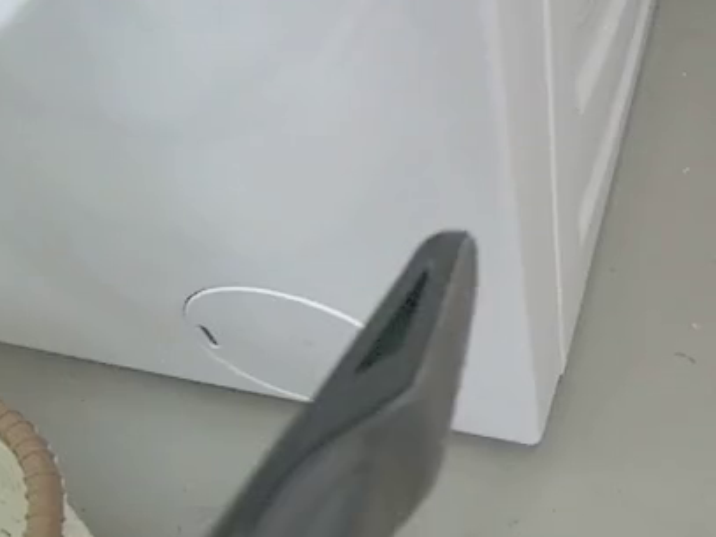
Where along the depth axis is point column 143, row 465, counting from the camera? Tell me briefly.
534 millimeters or so.
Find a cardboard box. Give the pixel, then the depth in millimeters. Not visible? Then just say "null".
null
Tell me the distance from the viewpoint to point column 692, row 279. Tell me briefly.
It's 531 millimeters away.
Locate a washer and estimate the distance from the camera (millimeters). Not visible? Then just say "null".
column 36, row 23, 310 millimeters
